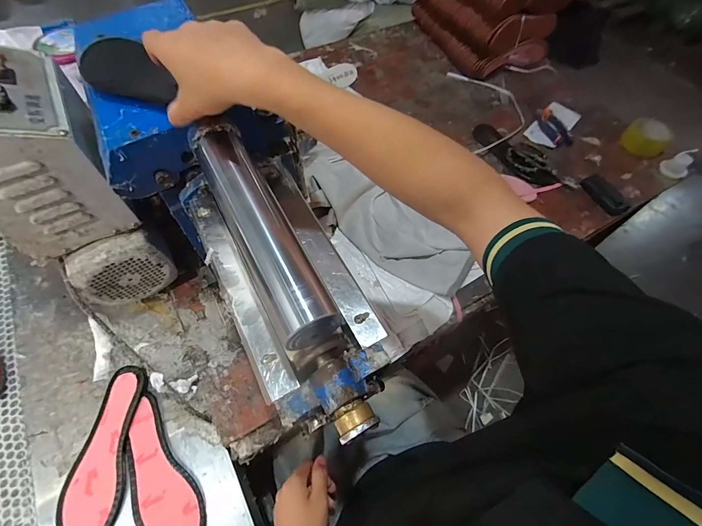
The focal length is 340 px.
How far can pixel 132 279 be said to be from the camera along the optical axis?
1.829 feet

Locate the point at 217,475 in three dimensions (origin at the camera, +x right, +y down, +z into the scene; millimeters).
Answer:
(-198, 315, 510)

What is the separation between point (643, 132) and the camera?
90.4cm

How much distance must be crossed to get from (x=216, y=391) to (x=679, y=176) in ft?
3.87

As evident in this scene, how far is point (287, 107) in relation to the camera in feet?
0.95

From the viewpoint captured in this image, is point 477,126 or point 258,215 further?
point 477,126

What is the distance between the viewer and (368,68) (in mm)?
1040

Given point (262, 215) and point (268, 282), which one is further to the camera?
point (262, 215)

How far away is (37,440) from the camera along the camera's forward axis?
0.53 metres

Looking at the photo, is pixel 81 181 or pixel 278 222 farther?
pixel 81 181

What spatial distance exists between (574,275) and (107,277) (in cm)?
60.7

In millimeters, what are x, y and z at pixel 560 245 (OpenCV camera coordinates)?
(168, -14, 273)

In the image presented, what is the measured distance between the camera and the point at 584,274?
10.17 inches

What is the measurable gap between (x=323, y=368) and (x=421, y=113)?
0.84m

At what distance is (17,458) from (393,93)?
1100mm

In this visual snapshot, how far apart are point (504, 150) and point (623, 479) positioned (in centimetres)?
82.1

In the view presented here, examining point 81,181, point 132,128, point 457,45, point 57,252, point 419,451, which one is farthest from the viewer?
point 457,45

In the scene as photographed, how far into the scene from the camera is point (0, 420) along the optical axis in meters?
0.56

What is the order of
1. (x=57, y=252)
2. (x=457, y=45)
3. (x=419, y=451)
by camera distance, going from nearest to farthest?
(x=57, y=252)
(x=419, y=451)
(x=457, y=45)

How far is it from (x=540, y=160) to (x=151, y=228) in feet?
2.90

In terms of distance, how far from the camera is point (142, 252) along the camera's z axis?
1.735 feet

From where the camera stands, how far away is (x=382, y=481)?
56.1 centimetres

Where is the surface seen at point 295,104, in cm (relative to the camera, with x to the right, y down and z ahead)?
(-4.6, -13.3, 28.7)
